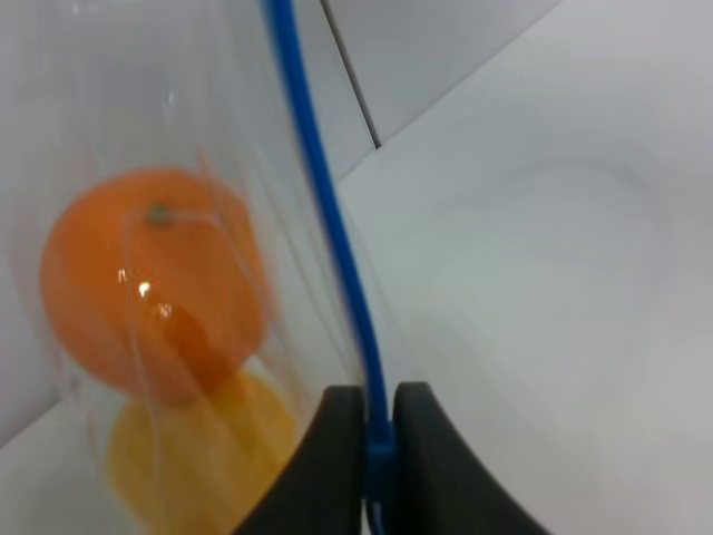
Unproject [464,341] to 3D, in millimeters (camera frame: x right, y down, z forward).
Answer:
(54, 39, 337)

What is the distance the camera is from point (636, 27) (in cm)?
43.6

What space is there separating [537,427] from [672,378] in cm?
6.0

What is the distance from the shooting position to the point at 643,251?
0.33 m

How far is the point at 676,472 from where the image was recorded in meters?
0.27

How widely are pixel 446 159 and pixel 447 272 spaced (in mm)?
94

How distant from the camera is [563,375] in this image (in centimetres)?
30.8

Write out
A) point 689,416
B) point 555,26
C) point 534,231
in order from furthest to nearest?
point 555,26, point 534,231, point 689,416

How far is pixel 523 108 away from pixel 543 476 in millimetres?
234

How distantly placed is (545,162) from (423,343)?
0.13m

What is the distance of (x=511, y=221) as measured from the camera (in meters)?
0.37

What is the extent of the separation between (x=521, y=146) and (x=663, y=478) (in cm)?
20.7

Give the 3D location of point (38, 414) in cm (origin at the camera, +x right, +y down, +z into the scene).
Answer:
(-19.8, 9.4, 42.8)

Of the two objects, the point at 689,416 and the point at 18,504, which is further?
the point at 18,504

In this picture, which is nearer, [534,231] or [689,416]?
[689,416]

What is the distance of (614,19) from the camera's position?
1.471 feet

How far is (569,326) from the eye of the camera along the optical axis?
31.9cm

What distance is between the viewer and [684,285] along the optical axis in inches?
12.39

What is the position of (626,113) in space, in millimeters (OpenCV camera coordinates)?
(155, -86, 390)

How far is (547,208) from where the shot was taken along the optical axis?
14.43 inches

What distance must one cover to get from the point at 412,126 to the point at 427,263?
0.13 m

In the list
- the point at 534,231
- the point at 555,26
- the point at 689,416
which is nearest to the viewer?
the point at 689,416
